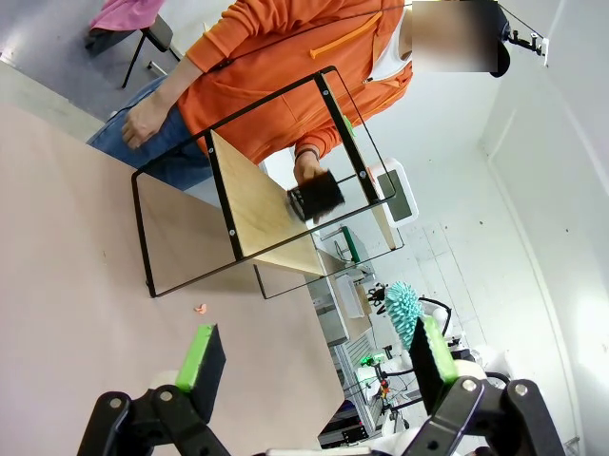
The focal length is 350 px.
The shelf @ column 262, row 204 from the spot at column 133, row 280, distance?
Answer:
0.23 m.
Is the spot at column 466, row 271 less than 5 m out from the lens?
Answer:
Yes.
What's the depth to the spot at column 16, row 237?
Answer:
0.26 m.
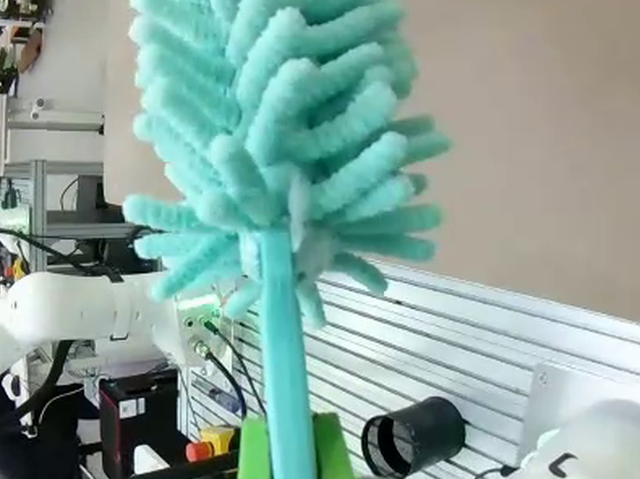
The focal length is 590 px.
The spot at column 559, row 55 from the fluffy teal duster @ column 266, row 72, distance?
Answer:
0.37 m.
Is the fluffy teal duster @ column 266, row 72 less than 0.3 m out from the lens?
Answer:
Yes.
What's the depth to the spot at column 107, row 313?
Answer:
0.92 m.
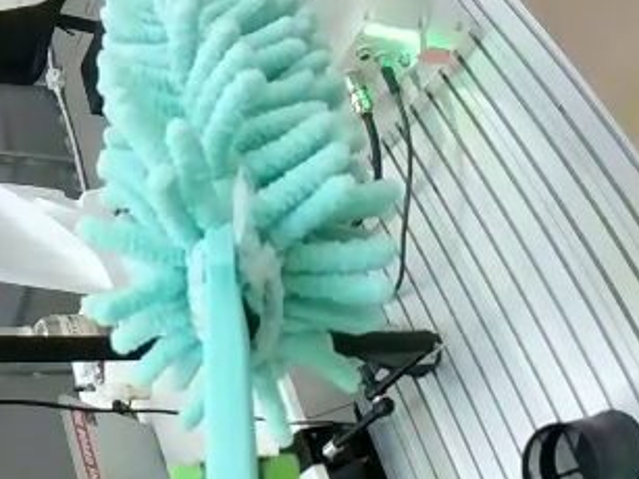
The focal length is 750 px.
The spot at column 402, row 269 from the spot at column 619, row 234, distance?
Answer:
0.28 m.
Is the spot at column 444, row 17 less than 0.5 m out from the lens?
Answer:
No.
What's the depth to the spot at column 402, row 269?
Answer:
0.88 m.
